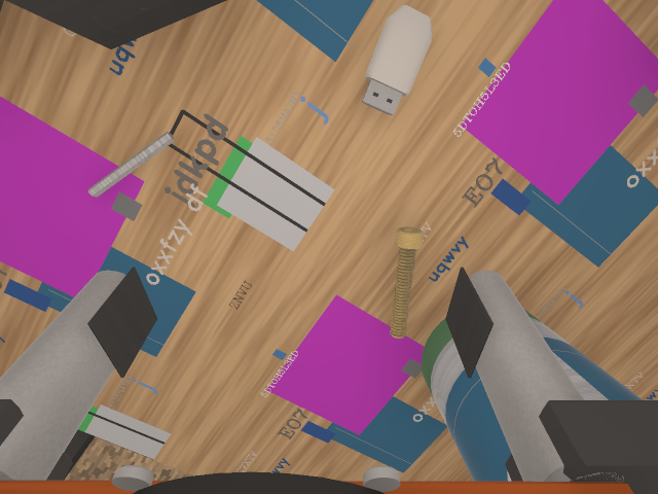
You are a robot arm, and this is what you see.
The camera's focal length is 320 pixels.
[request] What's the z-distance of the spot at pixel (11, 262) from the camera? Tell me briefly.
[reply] Approximately 149 mm.
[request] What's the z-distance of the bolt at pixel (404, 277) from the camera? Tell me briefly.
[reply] It's about 153 mm away.
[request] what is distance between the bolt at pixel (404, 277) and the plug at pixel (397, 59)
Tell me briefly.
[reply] roughly 92 mm
